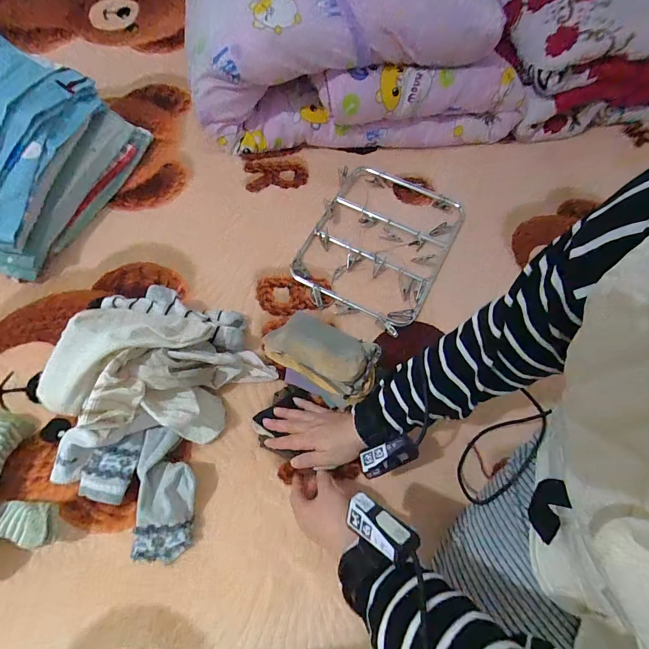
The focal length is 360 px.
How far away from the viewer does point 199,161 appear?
794 millimetres

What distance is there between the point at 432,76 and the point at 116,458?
93.5cm

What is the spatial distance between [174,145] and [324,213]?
39.7cm

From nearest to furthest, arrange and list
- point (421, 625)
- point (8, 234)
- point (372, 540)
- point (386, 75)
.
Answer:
point (421, 625), point (372, 540), point (8, 234), point (386, 75)

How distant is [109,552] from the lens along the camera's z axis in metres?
0.47

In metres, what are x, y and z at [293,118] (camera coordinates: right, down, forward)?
(-0.067, -0.454, 0.799)

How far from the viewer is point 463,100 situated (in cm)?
82.5

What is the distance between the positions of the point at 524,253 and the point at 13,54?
1.00m

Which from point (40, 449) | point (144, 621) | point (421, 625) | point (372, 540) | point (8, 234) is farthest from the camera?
point (8, 234)

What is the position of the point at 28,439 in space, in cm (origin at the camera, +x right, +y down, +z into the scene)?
(-43.2, 16.8, 53.0)

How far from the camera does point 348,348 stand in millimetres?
524

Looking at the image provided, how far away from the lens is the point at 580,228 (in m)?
0.28

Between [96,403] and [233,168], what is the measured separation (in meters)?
0.57

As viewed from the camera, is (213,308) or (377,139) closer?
(213,308)

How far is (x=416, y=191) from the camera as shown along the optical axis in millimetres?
781

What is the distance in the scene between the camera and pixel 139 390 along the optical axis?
0.47m

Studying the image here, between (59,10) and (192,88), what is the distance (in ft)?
2.08

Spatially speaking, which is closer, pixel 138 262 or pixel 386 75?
pixel 138 262

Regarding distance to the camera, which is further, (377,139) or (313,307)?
(377,139)

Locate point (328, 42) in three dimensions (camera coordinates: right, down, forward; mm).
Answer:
(7, -533, 685)

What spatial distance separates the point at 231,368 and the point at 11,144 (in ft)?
1.68

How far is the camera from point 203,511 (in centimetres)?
49.4

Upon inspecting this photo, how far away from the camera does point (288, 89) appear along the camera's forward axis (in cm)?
76.0
